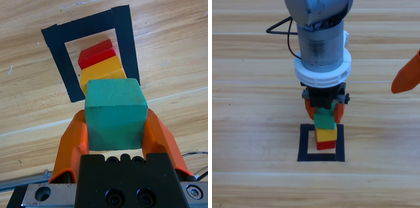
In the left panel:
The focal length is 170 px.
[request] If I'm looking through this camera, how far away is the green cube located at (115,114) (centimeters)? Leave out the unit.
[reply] 10.9
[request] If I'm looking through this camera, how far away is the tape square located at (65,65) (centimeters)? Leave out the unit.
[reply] 21.9
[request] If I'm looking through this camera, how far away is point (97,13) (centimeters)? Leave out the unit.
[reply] 18.8
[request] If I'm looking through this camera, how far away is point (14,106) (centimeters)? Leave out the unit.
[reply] 24.9
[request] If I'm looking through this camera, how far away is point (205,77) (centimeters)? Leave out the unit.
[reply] 23.8
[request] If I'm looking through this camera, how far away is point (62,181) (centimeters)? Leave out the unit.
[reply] 8.2
